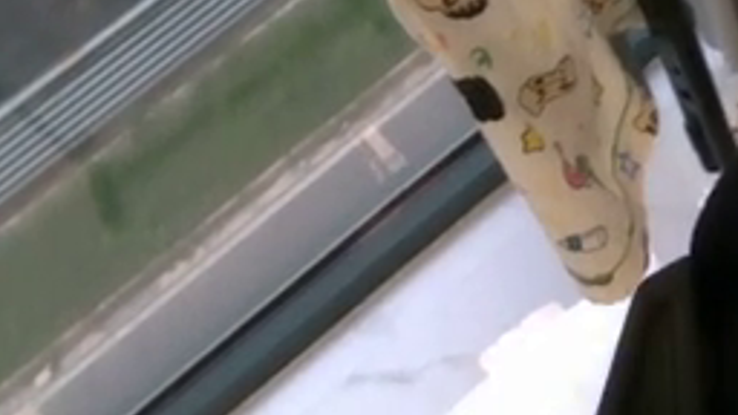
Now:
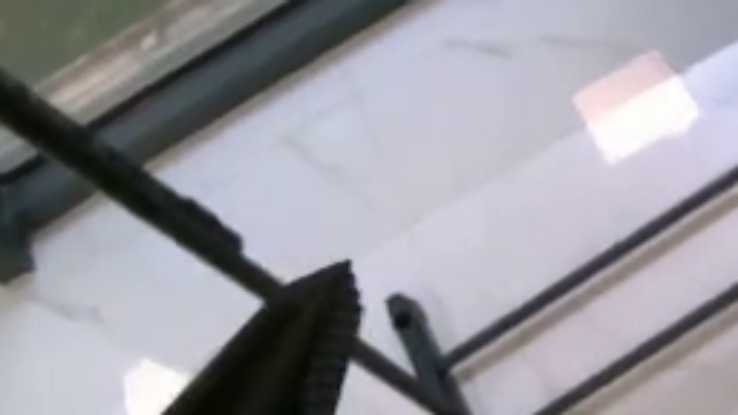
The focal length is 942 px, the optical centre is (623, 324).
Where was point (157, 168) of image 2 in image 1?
out of view
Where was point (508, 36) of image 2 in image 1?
[408, 361]
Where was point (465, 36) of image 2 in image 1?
[367, 368]
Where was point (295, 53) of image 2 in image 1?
[205, 414]
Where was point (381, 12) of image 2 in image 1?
[284, 360]
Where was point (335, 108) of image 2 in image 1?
out of view
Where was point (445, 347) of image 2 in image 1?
out of view
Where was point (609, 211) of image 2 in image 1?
out of view
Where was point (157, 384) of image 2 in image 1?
out of view
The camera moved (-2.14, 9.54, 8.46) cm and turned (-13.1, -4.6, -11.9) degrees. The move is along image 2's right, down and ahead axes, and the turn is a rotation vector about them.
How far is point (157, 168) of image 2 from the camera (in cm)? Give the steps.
In image 1: out of view, so can't triangulate
Depth: about 152.5 cm
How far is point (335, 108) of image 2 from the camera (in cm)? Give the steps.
In image 1: out of view, so can't triangulate
Depth: about 147.4 cm
